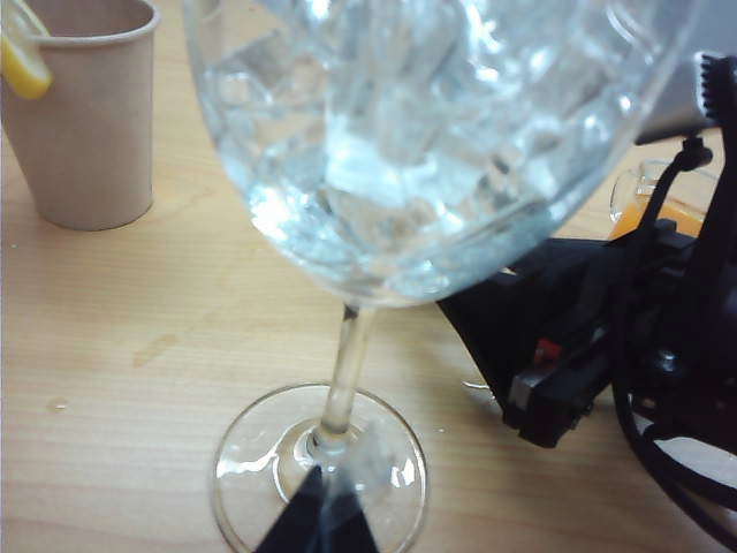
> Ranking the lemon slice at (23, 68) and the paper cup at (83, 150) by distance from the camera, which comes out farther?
paper cup
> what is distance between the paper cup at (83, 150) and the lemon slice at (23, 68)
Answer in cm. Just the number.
5.0
